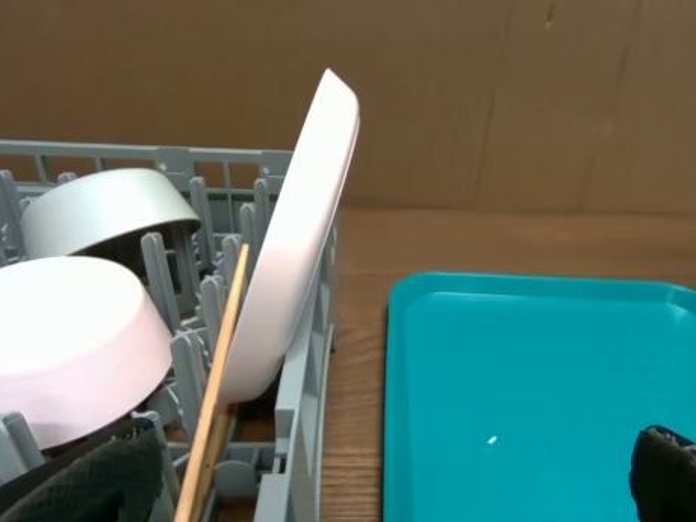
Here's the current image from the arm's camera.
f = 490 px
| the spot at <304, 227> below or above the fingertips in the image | Above |
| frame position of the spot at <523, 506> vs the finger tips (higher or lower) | Lower |
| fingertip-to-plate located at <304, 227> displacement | Left by 3 centimetres, up by 1 centimetre and forward by 10 centimetres |
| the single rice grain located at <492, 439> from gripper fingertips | 23 centimetres |
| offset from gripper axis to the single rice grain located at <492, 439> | Right by 6 centimetres, down by 16 centimetres |
